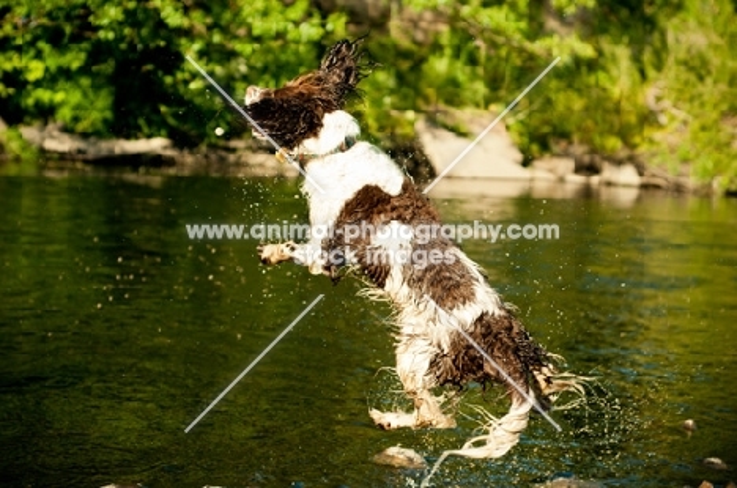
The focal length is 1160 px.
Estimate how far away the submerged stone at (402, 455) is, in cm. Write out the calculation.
Edge pixels: (374, 455), (426, 465)
True span: about 30.9 cm
Span in the image = sqrt((426 - 374)^2 + (465 - 455)^2) = 53 px
Depth = focal length * true span / span in the image = 1160 * 30.9 / 53 = 676.3 cm
